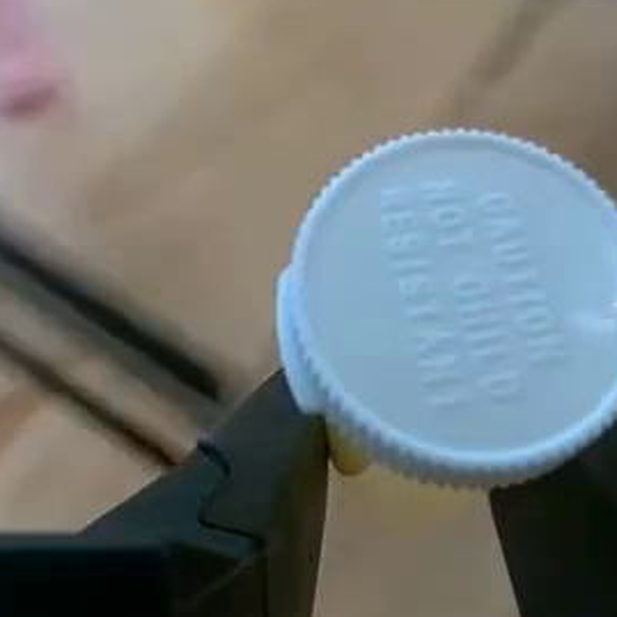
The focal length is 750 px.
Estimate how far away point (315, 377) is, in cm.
6.8
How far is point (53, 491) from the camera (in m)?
0.331
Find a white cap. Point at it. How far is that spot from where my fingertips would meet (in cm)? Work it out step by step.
Where the fingertips would meet: at (418, 391), depth ≈ 11.0 cm
White cap: at (469, 297), depth ≈ 6.9 cm
Ahead = object depth − fingertip depth = 6.9 − 11.0 = -4.1 cm
Right of the fingertips ≈ 0.1 cm
Down from the fingertips ≈ -1.6 cm
Straight-line distance = √(ahead² + right² + down²) = √((-4.1)² + 0.1² + (-1.6)²) = 4.4 cm
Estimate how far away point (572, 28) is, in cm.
47.3
